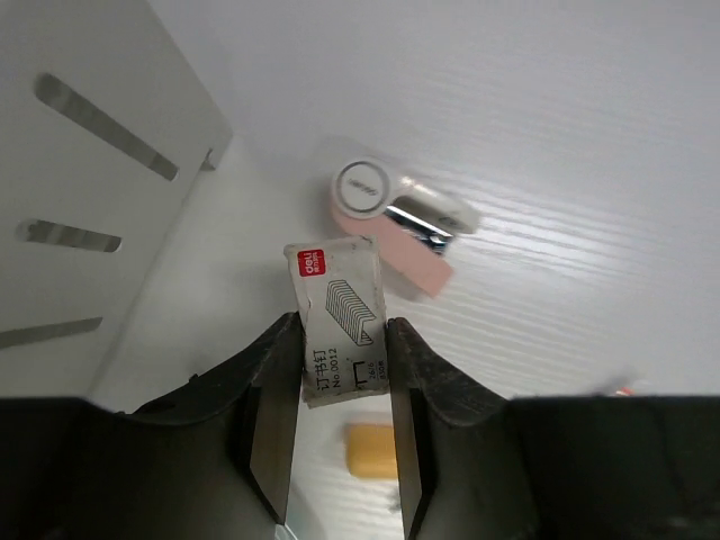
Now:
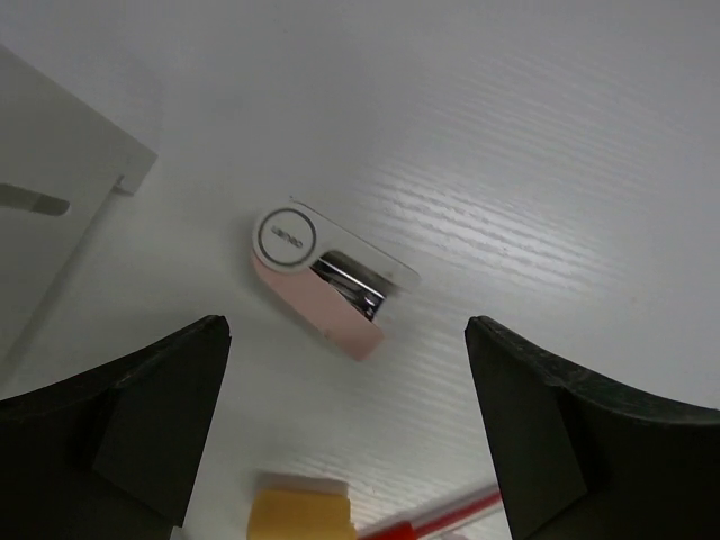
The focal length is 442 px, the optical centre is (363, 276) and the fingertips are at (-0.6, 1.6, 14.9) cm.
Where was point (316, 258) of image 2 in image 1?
[389, 203]
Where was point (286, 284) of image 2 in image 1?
[363, 228]
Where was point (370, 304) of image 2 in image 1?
[438, 242]
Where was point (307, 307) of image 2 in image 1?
[384, 248]
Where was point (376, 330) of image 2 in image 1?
[445, 265]
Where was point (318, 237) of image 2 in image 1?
[391, 185]
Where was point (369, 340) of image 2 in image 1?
[440, 275]
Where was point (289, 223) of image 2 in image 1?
[363, 174]
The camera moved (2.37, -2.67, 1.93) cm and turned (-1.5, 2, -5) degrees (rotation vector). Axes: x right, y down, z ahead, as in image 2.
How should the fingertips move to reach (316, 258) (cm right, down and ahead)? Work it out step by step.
Match in image 1: (389, 203)
Lens distortion: small
With the camera's turn undone = (389, 203) rotated by (1.5, -2, 5) degrees = (380, 193)
Parallax in y = 193 - 258 = -65 px
Pixels from centre = 193 - 276 = -83 px
Depth = (focal length * move down - pixels from centre * move ahead) / parallax = (442 * (-2.67) - (-83) * 1.93) / (-65) = (-1180.14 - (-160.19)) / (-65) = -1019.95 / (-65) = 15.7 cm
Right of the camera = (x - centre x) * depth / focal length = (316 - 363) * 15.7 / 442 = -1.7 cm
Down from the camera = (y - centre y) * depth / focal length = (258 - 276) * 15.7 / 442 = -0.6 cm
Offset = (right, down, depth) - fingertips = (-1.7, -0.6, 15.7) - (-0.6, 1.6, 14.9) = (-1.1, -2.2, 0.8) cm
Between the fingers? no
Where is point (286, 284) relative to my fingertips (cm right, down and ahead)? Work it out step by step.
Match in image 1: (363, 228)
Lens distortion: small
With the camera's turn undone = (363, 228) rotated by (1.5, -2, 5) degrees = (352, 216)
Parallax in y = 216 - 284 = -68 px
Pixels from centre = 216 - 276 = -60 px
Depth = (focal length * move down - pixels from centre * move ahead) / parallax = (442 * (-2.67) - (-60) * 1.93) / (-68) = (-1180.14 - (-115.8)) / (-68) = -1064.34 / (-68) = 15.7 cm
Right of the camera = (x - centre x) * depth / focal length = (286 - 363) * 15.7 / 442 = -2.7 cm
Down from the camera = (y - centre y) * depth / focal length = (284 - 276) * 15.7 / 442 = 0.3 cm
Offset = (right, down, depth) - fingertips = (-2.7, 0.3, 15.7) - (-0.6, 1.6, 14.9) = (-2.1, -1.3, 0.8) cm
Between the fingers? maybe
